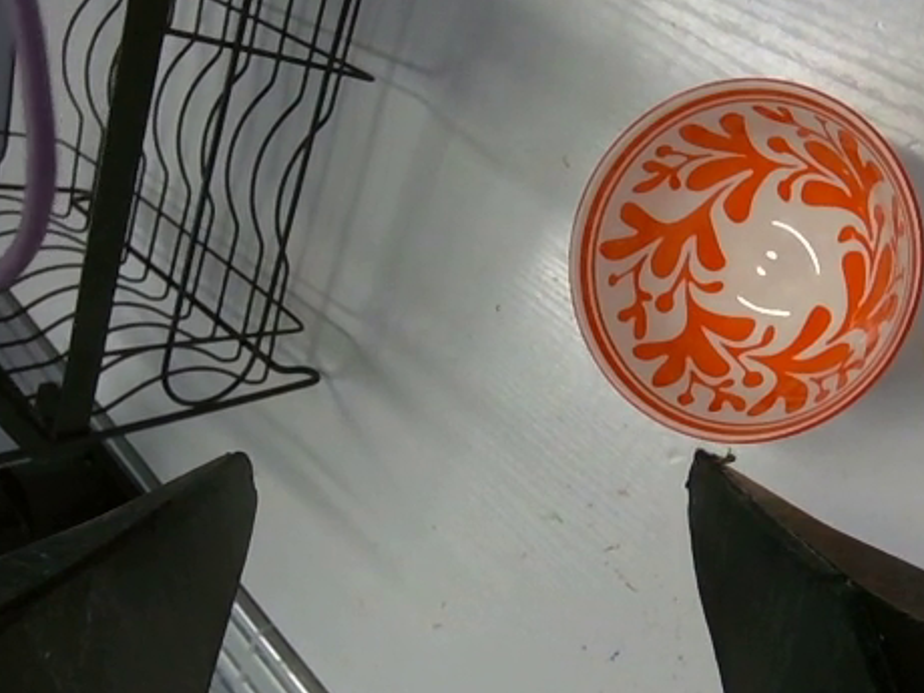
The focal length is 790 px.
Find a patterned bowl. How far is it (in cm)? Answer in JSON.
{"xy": [750, 258], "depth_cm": 29.1}
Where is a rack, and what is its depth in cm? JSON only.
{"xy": [205, 63], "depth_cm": 47.7}
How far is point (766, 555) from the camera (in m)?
0.104
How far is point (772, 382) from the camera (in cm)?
27.7
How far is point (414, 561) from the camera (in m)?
0.436
